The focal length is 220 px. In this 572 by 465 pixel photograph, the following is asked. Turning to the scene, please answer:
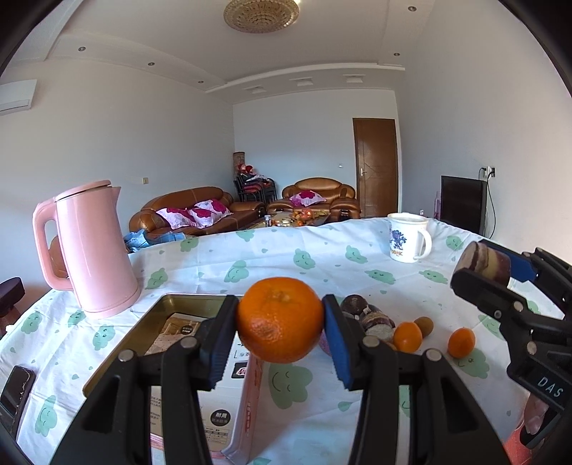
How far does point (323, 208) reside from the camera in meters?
3.293

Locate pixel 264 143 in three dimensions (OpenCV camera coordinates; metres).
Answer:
(-0.342, -2.167, 4.336)

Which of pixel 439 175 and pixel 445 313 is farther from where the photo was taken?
pixel 439 175

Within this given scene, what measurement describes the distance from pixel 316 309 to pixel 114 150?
9.713 ft

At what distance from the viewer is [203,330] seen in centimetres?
8.5

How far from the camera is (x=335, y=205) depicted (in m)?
3.371

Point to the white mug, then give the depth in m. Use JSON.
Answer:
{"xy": [407, 238], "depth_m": 0.406}

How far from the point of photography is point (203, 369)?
66mm

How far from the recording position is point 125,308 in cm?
30.9

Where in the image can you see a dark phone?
(16, 393)

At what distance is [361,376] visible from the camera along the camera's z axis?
62 millimetres

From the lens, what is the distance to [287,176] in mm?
4404

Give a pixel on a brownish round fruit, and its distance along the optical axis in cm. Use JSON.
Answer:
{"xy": [426, 325], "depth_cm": 21.0}

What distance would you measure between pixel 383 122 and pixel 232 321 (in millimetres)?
4727

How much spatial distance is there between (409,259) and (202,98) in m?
4.369

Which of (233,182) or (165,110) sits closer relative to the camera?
(165,110)

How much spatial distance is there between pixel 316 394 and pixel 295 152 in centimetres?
453.3

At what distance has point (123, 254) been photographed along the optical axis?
1.088 feet

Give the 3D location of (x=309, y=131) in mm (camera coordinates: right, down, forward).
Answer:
(593, -2304, 4006)

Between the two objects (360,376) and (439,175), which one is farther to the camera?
(439,175)
